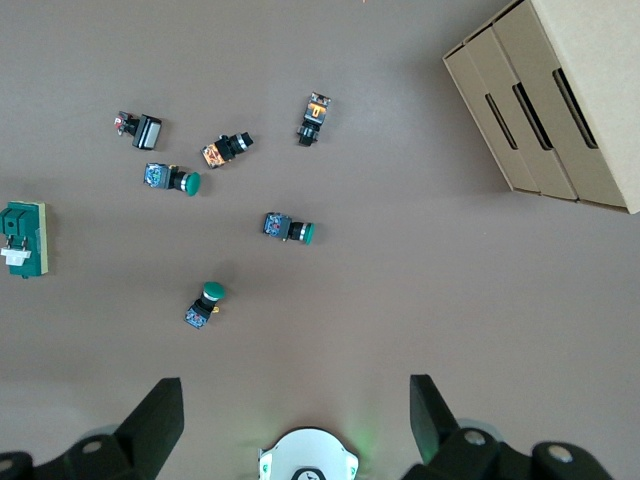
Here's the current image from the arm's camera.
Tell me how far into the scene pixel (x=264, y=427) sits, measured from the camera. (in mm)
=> 731
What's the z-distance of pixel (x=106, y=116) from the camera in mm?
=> 603
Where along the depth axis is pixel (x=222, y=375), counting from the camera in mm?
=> 706
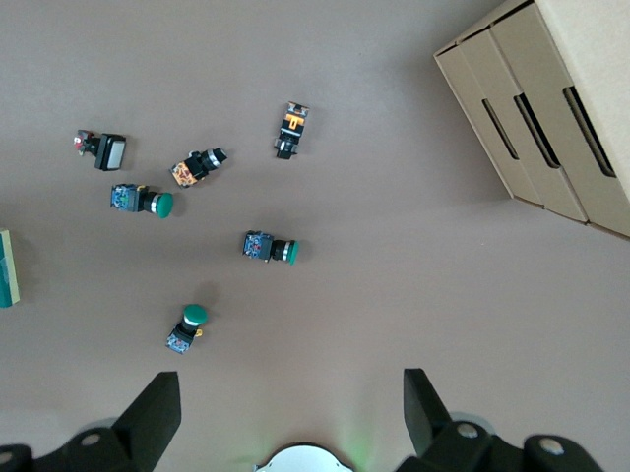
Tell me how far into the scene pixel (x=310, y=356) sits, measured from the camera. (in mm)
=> 649
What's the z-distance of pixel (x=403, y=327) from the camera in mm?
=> 635
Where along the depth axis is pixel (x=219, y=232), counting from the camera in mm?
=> 584
